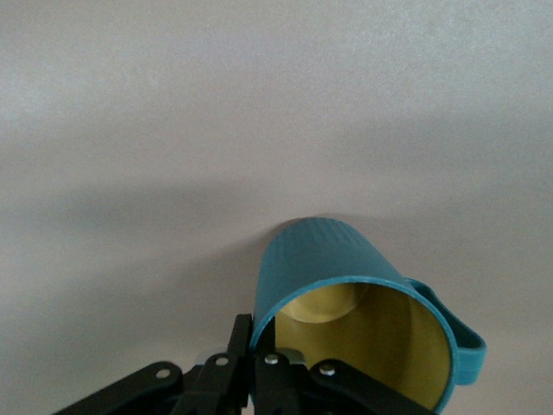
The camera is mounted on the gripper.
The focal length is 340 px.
(1) Find the distance between the teal cup near 345,277 and the camera. [cm] No need to be exact. Tell me briefly.
Solution: About 12 cm from the camera.
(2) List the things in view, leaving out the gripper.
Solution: A mug on a plain surface
(3) What distance separates the surface at 47,204 from the camera? [cm] No need to be exact. Tell me briefly.
Solution: Roughly 22 cm from the viewpoint.
(4) Can you tell me which is farther away, the surface at 2,211 or the surface at 325,269? Tell me briefly.
Solution: the surface at 2,211
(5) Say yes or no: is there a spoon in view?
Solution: No, there isn't.
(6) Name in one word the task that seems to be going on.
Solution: Grasping
(7) the depth at the surface at 253,141? [cm] No need to be exact. Tell me briefly.
Solution: It's 20 cm away.
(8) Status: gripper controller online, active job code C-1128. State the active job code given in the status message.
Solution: The active job code is C-1128.
